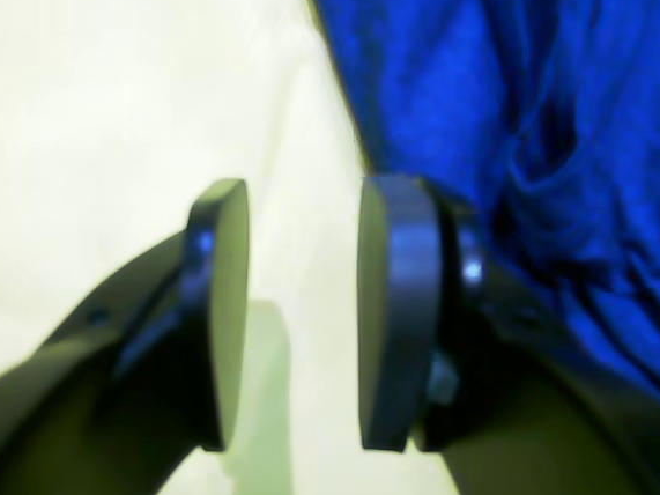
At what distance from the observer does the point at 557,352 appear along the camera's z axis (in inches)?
3.00

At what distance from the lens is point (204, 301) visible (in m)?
0.08

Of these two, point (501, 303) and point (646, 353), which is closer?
point (501, 303)

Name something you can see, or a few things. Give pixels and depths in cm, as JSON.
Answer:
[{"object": "T-shirt", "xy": [617, 74], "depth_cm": 20.6}]

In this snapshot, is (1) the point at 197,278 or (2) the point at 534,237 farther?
(2) the point at 534,237

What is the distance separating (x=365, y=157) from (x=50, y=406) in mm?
147

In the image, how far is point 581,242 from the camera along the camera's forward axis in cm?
19.4

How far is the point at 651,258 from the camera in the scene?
19.3cm

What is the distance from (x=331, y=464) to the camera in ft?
0.61

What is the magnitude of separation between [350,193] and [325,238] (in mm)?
17

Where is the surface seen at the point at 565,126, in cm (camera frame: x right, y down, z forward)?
(7.2, -3.7, 19.3)

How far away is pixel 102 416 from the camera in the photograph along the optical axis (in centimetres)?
7.3

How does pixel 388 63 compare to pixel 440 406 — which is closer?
pixel 440 406

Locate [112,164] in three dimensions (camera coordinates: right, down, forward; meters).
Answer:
(-0.059, -0.022, 0.173)

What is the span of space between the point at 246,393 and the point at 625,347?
0.12 m

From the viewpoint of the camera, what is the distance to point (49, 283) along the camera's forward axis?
0.17 metres

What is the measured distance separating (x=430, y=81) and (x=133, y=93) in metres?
0.09

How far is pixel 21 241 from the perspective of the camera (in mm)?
164
